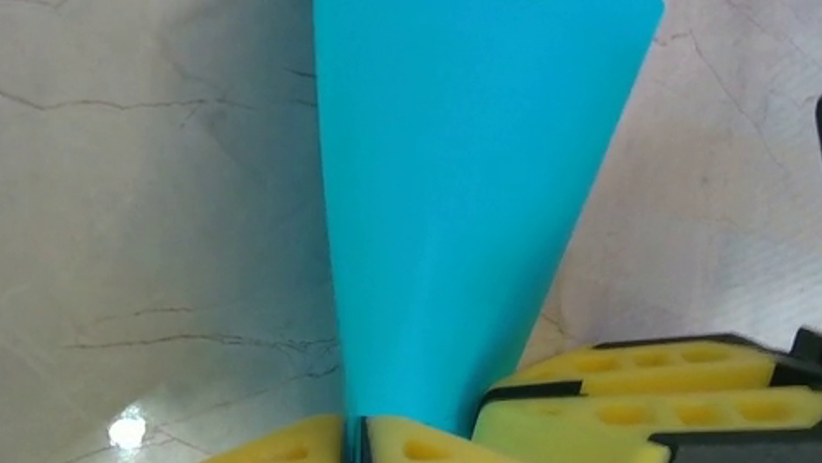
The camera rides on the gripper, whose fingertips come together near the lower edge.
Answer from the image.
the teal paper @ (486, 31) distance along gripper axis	52 millimetres
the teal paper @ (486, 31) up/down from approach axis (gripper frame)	Up: 46 millimetres
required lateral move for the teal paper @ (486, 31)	Right
